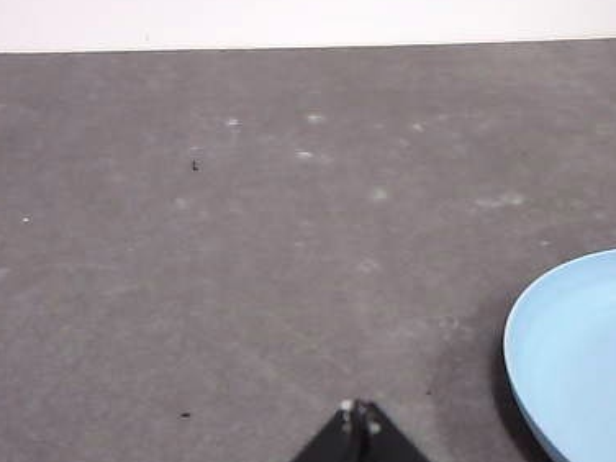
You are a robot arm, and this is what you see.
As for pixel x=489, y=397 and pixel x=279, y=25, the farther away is pixel x=279, y=25.
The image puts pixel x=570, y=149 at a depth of 54.9 cm.
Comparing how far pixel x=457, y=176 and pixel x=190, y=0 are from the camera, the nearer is pixel x=457, y=176.
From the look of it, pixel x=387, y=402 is 30.5 cm from the camera.
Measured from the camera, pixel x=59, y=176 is 50.2 cm away.
